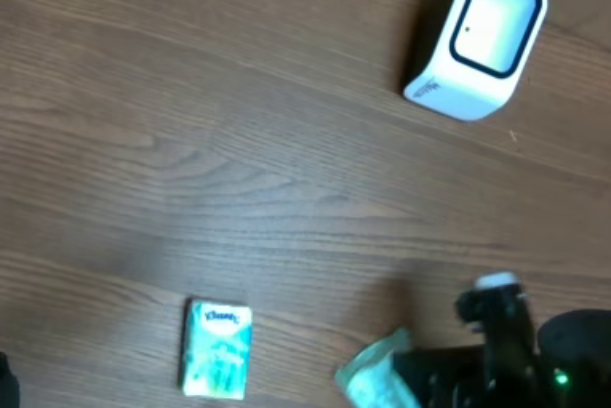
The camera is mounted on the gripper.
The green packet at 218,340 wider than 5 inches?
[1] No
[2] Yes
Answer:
1
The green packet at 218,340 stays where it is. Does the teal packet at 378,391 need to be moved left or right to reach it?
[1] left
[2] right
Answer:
1
